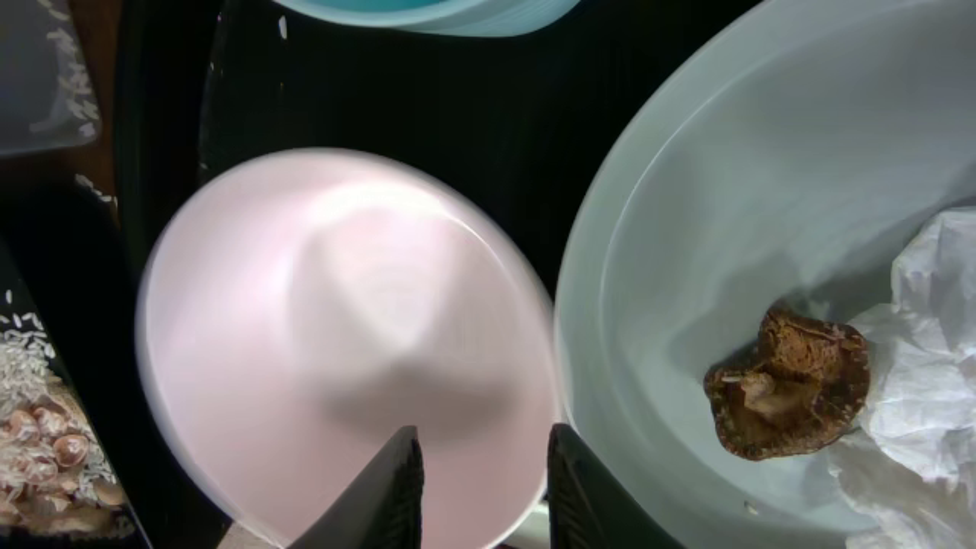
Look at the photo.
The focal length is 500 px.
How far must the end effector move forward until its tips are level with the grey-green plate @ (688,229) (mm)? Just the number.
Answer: 64
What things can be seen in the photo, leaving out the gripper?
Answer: Pink dish, grey-green plate, dried brown mushroom-like piece, crumpled white paper, part of a blue dish, rice-like grains, pinkish-brown pieces
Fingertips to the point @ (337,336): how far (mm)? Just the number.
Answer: 91
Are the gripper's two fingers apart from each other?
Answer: Yes, there is a gap between them
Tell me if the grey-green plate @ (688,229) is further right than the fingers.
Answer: Yep
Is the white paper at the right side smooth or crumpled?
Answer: Crumpled
